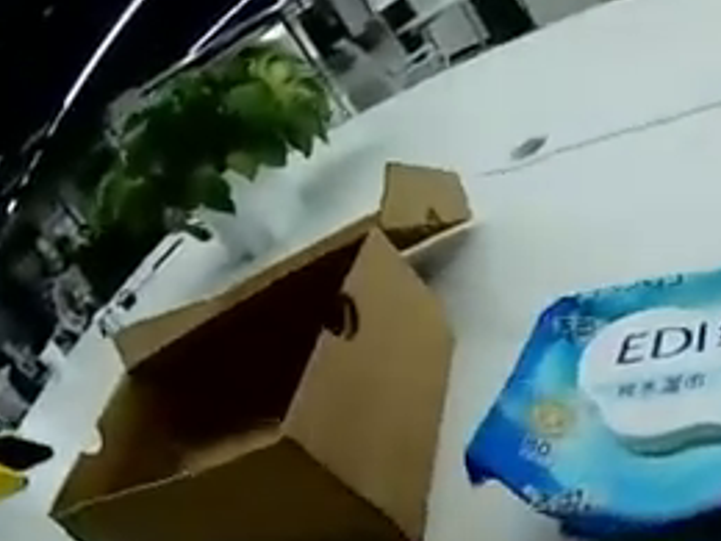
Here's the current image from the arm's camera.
**Compute the norm of the vector from the spot at <641, 464> to the spot at <54, 190>. Give it in centimeters. Return JSON.**
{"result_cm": 662.4}

**From where this photo was taken, how far away is the spot at <54, 190>, in centimeters? Return JSON.**
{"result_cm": 570.8}

**For the spot at <641, 464> and the spot at <176, 181>, which is farther from the camera? Return JSON.**
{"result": "spot at <176, 181>"}

**How far is it from the spot at <176, 181> over to the spot at <311, 120>, in centimeters? Return JSON.**
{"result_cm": 19.9}

**How far does the spot at <345, 201> sit from the spot at <303, 178>, in centimeters? Return JSON.**
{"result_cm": 32.9}

**Find the depth of the spot at <76, 500>. Give it in centimeters. Return JSON.**
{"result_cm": 38.9}

**Now determine: the spot at <303, 178> or the spot at <345, 201>, which is farther from the camera? Return JSON.**
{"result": "spot at <303, 178>"}

